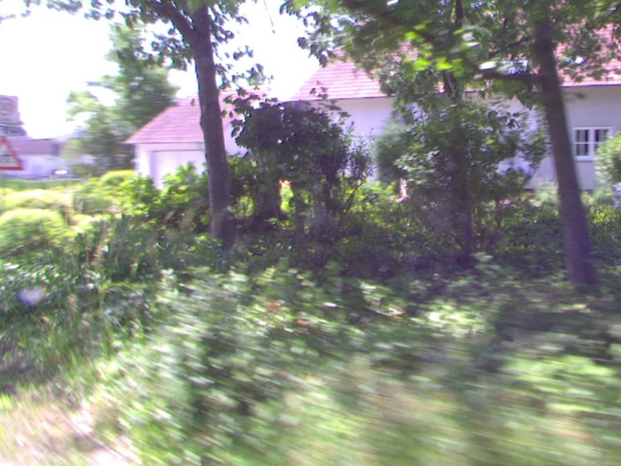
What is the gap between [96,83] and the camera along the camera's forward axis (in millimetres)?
38879

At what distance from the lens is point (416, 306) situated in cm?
644

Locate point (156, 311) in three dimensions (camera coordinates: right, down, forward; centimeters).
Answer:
(-120, 59, 590)

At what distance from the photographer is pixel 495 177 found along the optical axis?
8.95 m

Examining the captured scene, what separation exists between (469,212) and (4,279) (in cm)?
543

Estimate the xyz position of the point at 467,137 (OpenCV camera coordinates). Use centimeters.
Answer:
(192, -112, 850)

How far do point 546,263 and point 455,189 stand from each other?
5.02ft

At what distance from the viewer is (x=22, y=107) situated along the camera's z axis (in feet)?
52.6

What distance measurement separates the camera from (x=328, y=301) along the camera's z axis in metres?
6.49

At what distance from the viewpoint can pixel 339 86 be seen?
31.0 metres

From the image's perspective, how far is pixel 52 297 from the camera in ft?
25.5

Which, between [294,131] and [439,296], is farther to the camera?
[294,131]

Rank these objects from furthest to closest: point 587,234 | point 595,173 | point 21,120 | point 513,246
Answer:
point 595,173, point 21,120, point 513,246, point 587,234

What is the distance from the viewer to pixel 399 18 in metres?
5.50

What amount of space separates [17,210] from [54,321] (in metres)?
11.4

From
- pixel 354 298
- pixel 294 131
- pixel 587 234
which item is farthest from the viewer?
pixel 294 131

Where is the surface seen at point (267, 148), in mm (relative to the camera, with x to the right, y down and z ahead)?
(-493, -974, 8548)

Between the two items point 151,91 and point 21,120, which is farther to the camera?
point 151,91

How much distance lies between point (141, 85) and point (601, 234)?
30215mm

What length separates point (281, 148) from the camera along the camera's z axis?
8.57 metres

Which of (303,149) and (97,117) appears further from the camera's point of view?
(97,117)

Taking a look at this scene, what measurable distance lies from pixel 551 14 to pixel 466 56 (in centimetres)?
109

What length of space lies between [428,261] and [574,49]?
1139 centimetres
